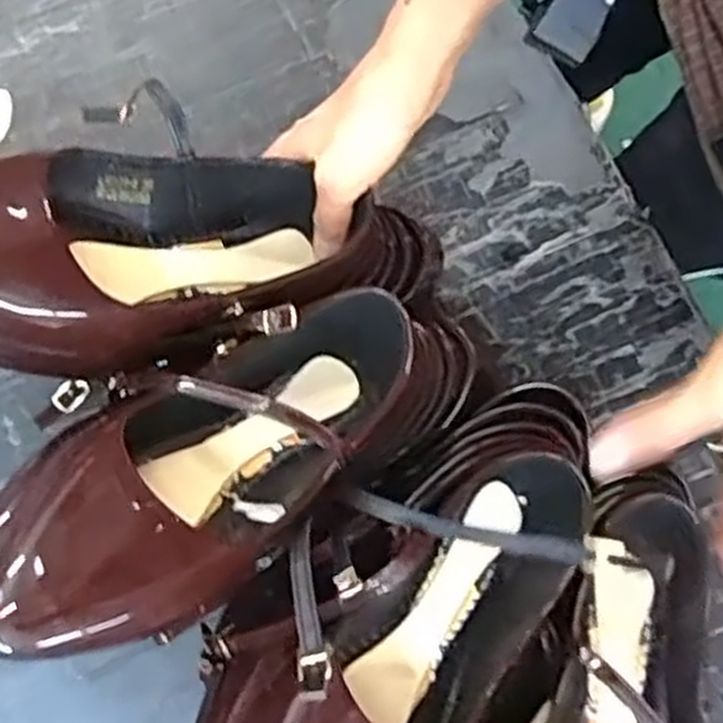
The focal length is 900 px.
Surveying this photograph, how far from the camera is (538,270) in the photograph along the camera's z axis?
23.47 inches

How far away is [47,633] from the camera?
0.913 feet

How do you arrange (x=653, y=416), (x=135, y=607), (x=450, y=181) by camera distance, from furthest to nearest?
(x=450, y=181)
(x=653, y=416)
(x=135, y=607)

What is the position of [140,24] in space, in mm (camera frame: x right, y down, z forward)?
(-150, -227, 602)

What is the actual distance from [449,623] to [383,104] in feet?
0.80

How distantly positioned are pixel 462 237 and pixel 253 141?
150 millimetres

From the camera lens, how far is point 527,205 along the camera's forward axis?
1.984 ft

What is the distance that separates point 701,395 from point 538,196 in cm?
25.8

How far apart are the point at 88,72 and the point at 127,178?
0.24 metres

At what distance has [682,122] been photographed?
0.73 m

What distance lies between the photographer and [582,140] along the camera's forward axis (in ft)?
2.02

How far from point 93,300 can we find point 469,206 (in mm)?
310

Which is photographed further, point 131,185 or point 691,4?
point 691,4

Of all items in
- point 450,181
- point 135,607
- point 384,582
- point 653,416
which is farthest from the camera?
point 450,181

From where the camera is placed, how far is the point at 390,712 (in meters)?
0.38

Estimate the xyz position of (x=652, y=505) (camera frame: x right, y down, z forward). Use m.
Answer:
(0.138, 0.070, 0.449)

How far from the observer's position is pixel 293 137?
1.515ft

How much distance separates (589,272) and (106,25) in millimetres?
359

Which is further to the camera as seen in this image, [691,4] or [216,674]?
[691,4]

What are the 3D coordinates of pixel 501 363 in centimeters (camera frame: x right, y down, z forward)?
(8.6, 0.2, 58.2)

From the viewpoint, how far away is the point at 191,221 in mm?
424

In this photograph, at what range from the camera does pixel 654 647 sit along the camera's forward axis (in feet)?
1.51
